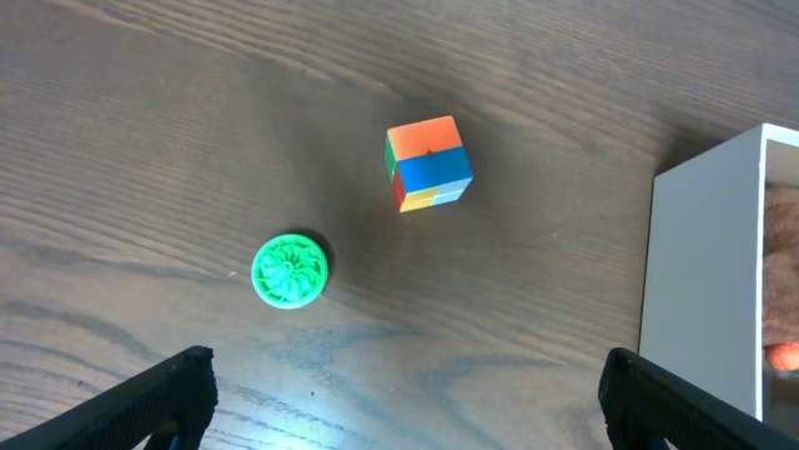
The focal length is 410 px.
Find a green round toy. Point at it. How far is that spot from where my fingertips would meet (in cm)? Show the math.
Where the fingertips would meet: at (398, 369), depth ~ 9.5 cm
Green round toy: at (290, 268), depth ~ 27.8 cm
Forward = object depth - fingertip depth = 27.8 - 9.5 = 18.3 cm
Right of the fingertips ~ -7.6 cm
Down from the fingertips ~ -0.5 cm
Total distance = sqrt(forward**2 + right**2 + down**2) = sqrt(18.3**2 + (-7.6)**2 + (-0.5)**2) = 19.8 cm
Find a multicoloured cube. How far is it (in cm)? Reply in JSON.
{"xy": [427, 164], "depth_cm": 28.0}
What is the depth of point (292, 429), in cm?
27.7
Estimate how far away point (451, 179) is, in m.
0.278
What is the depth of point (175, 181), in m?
0.309
